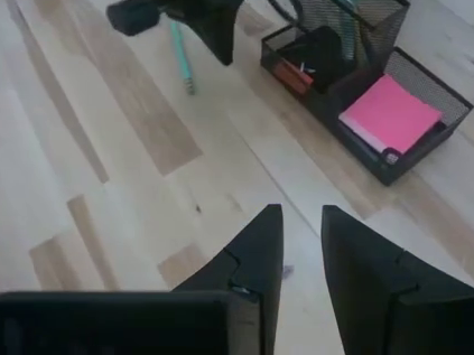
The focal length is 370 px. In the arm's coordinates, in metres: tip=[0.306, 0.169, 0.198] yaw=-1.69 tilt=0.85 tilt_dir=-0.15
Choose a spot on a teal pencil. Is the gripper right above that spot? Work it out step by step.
Teal pencil: pixel (185, 71)
Going straight down, the gripper lands at: (270, 302)
Offset right in the picture ≈ -0.100 m
Offset up in the picture ≈ 0.252 m
Picture right, in the arm's axes = (cos(yaw), sin(yaw)) = (cos(-1.69), sin(-1.69)) = (-0.119, -0.993)
Picture up, in the arm's axes = (-sin(yaw), cos(yaw)) = (0.993, -0.119)
Move = offset right · picture right + offset up · picture up = -0.100 · (-0.119, -0.993) + 0.252 · (0.993, -0.119) = (0.262, 0.069) m
Target = tip + move = (0.306, 0.169) + (0.262, 0.069) = (0.568, 0.238) m
Distance to move = √(0.262² + 0.069²) = 0.271 m
Lined up (within 0.02 m)? 0.271 ≥ 0.02, so no
